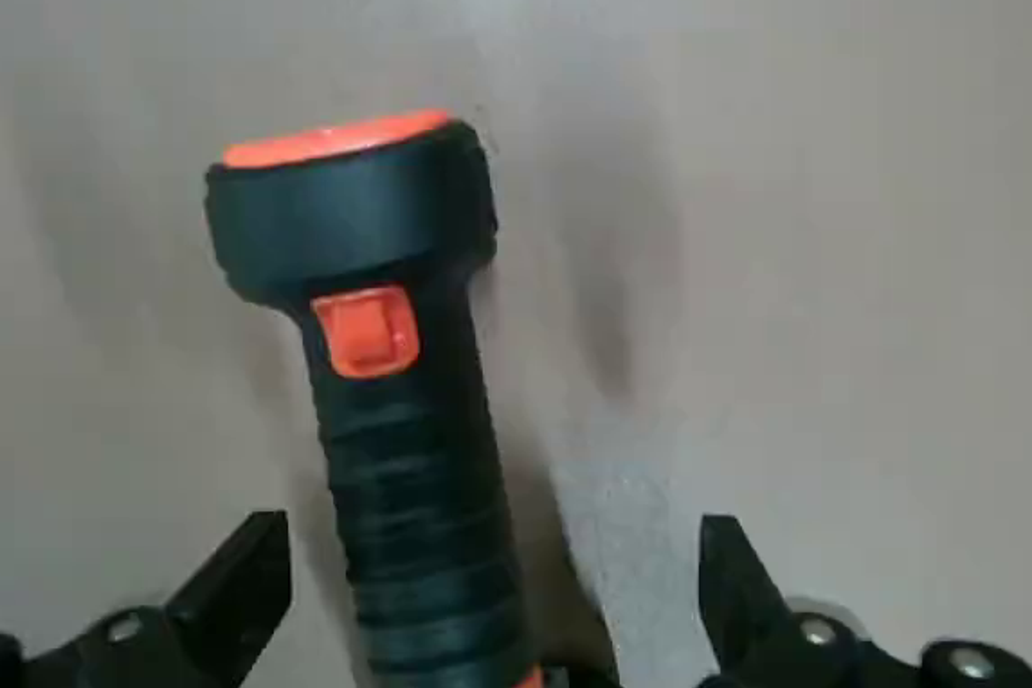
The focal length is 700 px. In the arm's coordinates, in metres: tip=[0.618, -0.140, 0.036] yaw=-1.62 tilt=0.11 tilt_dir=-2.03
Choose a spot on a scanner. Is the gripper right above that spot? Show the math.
Scanner: at (388, 395)
Spot straight below the gripper: (499, 524)
Error right in the picture ≈ -0.019 m
Error up in the picture ≈ 0.041 m
Picture right, in the arm's axes = (cos(yaw), sin(yaw)) = (cos(-1.62), sin(-1.62)) = (-0.049, -0.999)
Picture up, in the arm's axes = (-sin(yaw), cos(yaw)) = (0.999, -0.049)
Move = error right × picture right + error up × picture up = -0.019 × (-0.049, -0.999) + 0.041 × (0.999, -0.049) = (0.042, 0.017) m
Goal = tip + move = (0.618, -0.140) + (0.042, 0.017) = (0.660, -0.123) m
Length of the move = √(0.042² + 0.017²) = 0.045 m
Lined up (within 0.02 m)? 0.045 ≥ 0.02, so no
